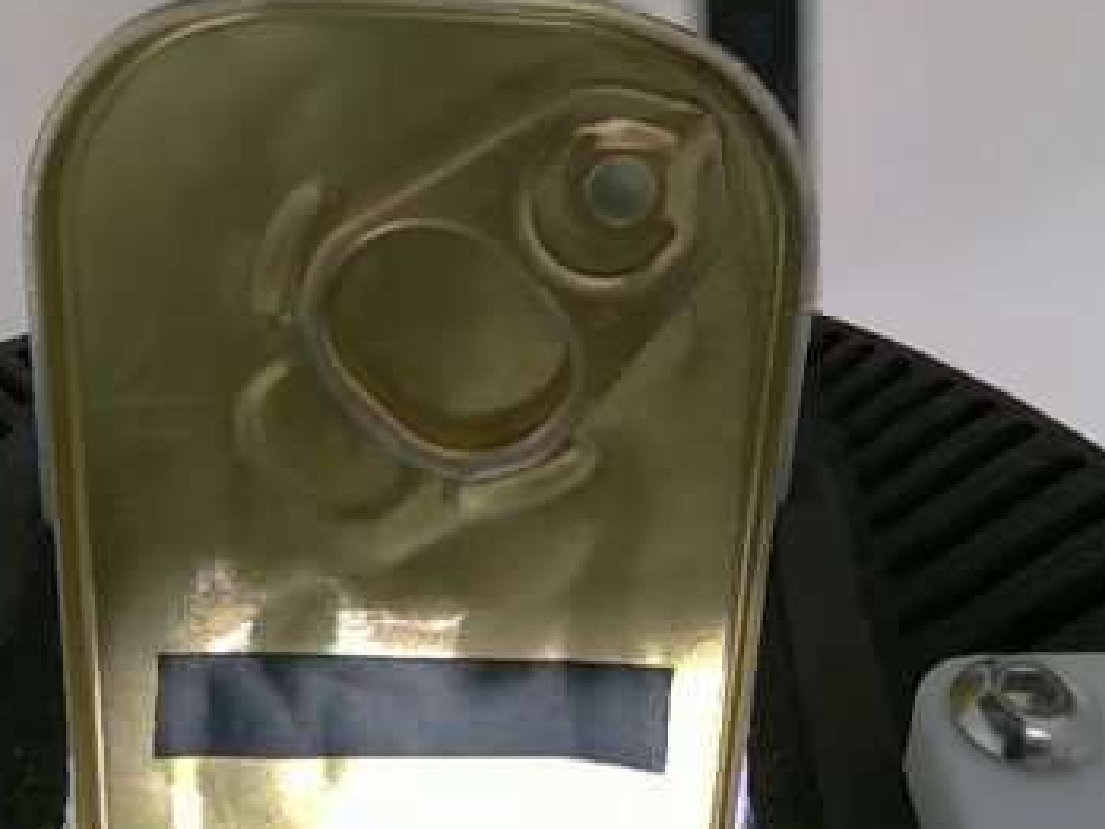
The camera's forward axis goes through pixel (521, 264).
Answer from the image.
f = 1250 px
Question: Could you estimate the x, y, z coordinates of the black strip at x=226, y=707 relative to the camera? I'd like them in centimetres, and the axes are x right, y up, z backward.
Answer: (-2.2, -3.3, -9.3)

